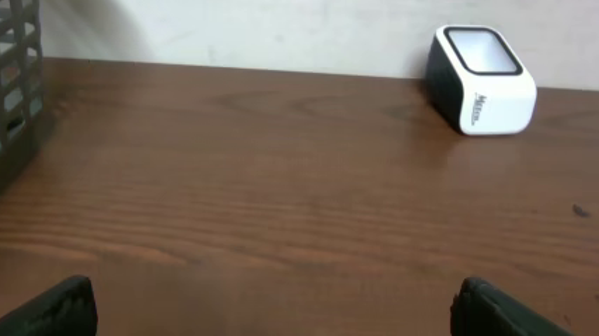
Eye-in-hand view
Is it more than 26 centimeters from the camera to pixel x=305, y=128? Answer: Yes.
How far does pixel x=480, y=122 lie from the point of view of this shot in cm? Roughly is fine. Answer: 50 centimeters.
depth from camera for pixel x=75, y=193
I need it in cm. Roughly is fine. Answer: 36 centimeters.
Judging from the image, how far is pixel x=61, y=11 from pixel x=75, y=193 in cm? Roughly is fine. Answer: 30 centimeters.
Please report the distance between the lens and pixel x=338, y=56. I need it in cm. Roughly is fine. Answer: 60 centimeters.
